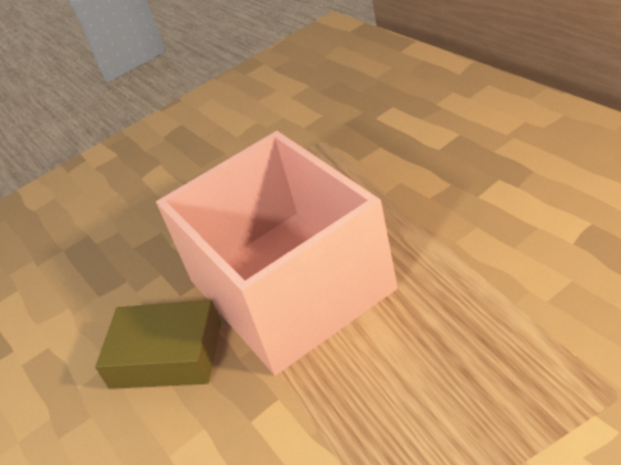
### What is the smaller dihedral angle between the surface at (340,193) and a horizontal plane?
~90 degrees

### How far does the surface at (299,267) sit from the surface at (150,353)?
~166 millimeters

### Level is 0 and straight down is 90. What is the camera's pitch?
~42 degrees

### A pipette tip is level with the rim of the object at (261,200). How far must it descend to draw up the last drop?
~106 millimeters

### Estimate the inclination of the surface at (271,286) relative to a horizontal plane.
~90 degrees

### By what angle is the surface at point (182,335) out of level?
~0 degrees

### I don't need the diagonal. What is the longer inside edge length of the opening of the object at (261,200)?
~150 millimeters

